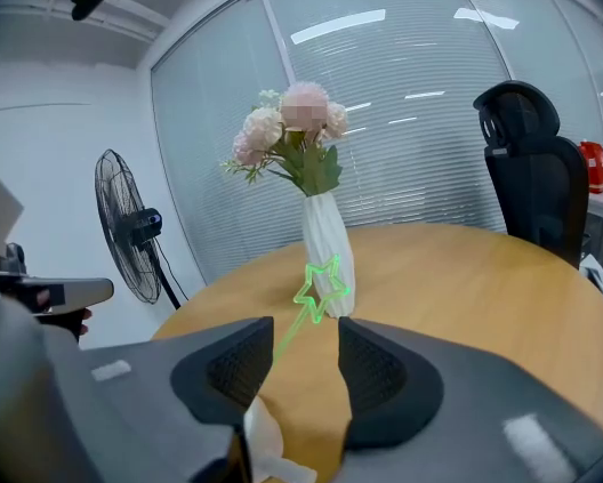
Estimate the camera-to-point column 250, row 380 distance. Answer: Approx. 84 mm
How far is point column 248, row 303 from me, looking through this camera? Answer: Approx. 402 mm
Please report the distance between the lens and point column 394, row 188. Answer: Approx. 690 mm
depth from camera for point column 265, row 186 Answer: Approx. 876 mm
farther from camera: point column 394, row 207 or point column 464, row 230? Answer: Point column 394, row 207
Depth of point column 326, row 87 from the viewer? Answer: Approx. 612 mm
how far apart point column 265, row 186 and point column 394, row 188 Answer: Approx. 635 mm
